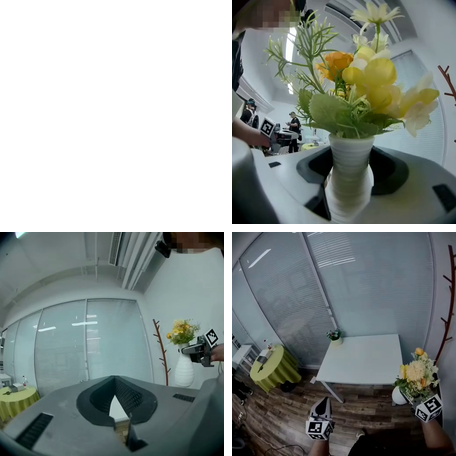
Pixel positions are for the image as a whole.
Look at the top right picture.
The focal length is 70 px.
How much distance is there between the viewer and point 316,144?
1642 millimetres

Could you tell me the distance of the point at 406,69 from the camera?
51.0cm

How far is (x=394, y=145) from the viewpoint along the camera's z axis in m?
0.578

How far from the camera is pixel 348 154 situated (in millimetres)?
71

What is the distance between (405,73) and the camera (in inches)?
21.06

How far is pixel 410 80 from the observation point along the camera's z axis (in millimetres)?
483

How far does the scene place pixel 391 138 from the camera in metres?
0.620

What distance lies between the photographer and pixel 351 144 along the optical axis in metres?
0.068
